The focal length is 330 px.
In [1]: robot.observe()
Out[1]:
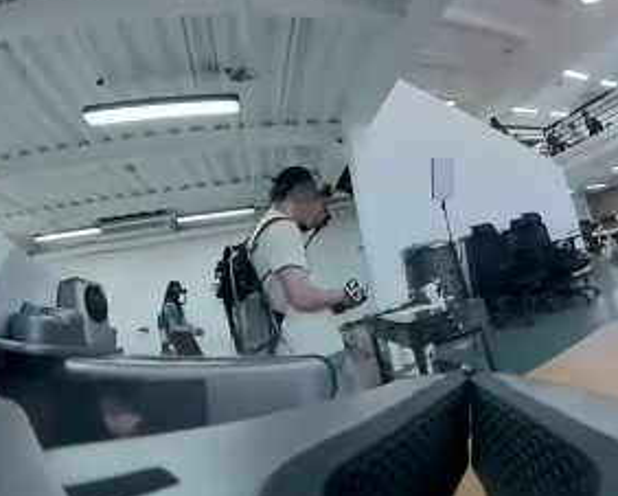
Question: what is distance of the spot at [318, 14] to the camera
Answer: 1.91 meters

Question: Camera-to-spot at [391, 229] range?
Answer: 3.59 meters

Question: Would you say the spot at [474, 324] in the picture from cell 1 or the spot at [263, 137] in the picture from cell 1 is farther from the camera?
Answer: the spot at [263, 137] in the picture from cell 1

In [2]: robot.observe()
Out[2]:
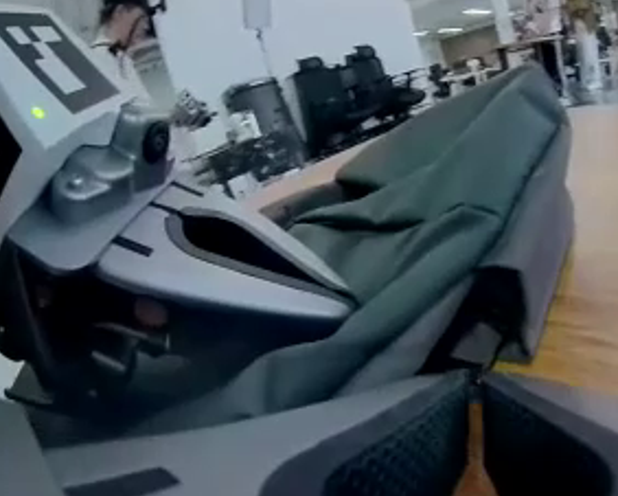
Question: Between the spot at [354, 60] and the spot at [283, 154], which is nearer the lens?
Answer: the spot at [283, 154]

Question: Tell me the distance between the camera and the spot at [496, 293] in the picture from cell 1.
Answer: 3.39 meters

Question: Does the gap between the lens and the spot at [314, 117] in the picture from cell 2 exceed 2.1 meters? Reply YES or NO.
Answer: YES

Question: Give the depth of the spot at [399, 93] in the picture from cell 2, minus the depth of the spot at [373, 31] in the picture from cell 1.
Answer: 1.25 meters

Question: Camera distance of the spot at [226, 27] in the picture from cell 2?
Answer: 3.28 meters

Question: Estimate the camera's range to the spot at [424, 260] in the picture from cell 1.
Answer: 3.41 meters

